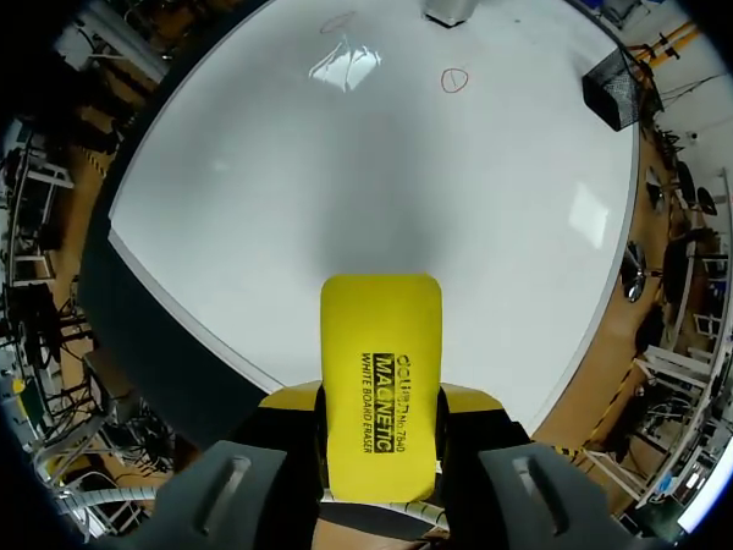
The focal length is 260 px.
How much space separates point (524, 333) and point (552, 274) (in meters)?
0.061

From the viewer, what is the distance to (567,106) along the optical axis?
18.4 cm

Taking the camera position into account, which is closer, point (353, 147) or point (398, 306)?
point (398, 306)

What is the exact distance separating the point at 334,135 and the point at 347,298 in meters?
0.162

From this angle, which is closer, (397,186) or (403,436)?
(403,436)

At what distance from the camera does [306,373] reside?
0.674ft

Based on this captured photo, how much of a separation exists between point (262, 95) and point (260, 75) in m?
0.035

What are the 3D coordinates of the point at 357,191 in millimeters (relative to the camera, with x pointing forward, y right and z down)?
(199, -8, -67)

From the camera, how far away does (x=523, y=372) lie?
19.8 cm

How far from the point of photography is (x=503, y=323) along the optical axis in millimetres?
197

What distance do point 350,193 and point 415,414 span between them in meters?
0.166

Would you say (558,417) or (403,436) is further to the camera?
(558,417)

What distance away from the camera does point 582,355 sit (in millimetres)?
195

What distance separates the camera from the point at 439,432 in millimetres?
89

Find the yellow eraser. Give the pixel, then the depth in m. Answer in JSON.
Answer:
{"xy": [381, 361], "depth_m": 0.098}

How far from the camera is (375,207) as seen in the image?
199 millimetres

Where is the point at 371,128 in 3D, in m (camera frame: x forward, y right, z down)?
(0.197, 0.003, -0.126)

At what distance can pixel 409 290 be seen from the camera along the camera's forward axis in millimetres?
104
